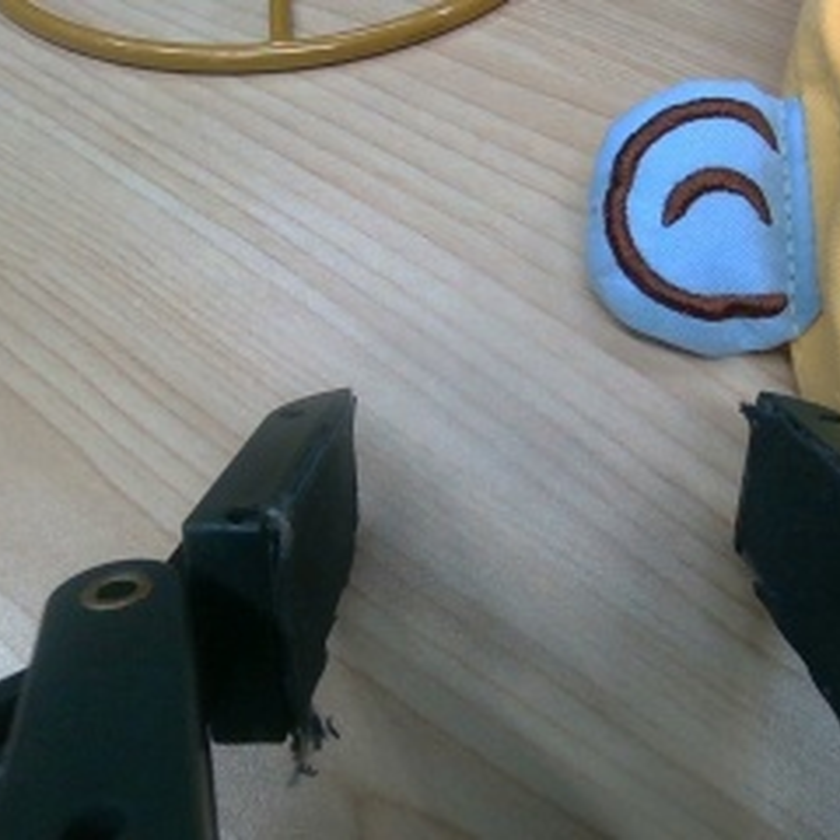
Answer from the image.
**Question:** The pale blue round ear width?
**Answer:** Best guess: 3.3 centimetres.

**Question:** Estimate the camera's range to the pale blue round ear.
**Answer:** Roughly 11.6 centimetres from the viewpoint.

